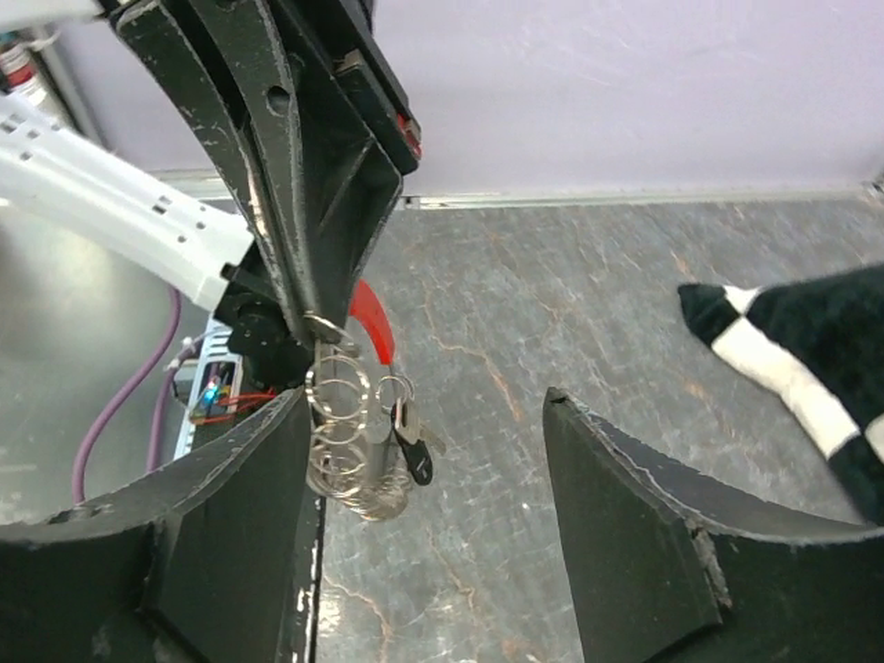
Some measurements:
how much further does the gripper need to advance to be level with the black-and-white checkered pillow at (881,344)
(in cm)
19.1
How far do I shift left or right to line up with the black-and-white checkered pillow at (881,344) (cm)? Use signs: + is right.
+33.6
